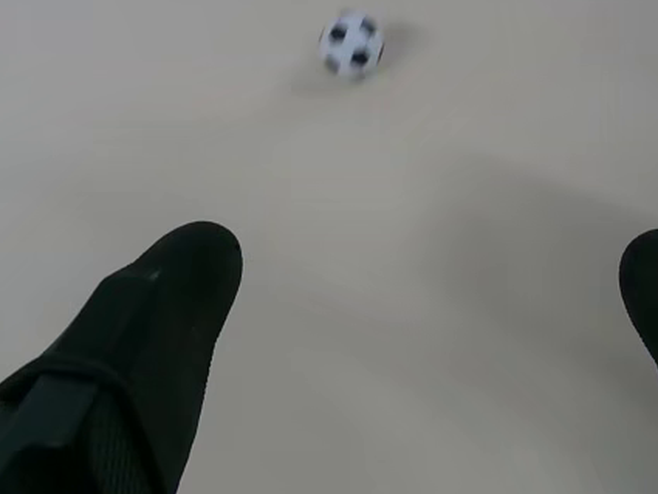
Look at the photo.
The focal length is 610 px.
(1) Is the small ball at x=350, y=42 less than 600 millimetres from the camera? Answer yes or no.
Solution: Yes.
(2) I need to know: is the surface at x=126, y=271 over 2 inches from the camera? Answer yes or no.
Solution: Yes.
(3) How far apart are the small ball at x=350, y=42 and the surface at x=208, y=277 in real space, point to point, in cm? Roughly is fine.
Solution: 18 centimetres.
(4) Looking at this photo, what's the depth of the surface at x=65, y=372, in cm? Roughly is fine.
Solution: 7 centimetres.
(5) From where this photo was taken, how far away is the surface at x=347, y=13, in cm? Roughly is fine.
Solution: 26 centimetres.
